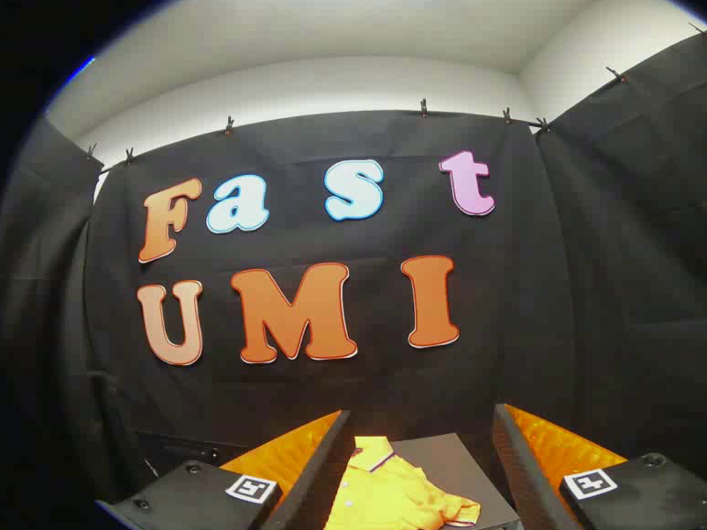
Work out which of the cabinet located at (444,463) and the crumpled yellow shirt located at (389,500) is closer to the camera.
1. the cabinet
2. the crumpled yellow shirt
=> 2.
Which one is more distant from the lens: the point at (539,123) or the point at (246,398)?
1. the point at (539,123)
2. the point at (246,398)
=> 1.
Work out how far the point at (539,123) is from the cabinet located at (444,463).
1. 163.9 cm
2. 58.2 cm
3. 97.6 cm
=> 1.
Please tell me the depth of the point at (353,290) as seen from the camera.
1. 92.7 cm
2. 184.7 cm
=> 1.
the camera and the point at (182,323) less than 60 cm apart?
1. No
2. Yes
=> 1.
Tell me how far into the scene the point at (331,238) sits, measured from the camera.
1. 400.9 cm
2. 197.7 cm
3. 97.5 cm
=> 3.
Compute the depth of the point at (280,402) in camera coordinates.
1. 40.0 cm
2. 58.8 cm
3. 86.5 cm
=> 3.
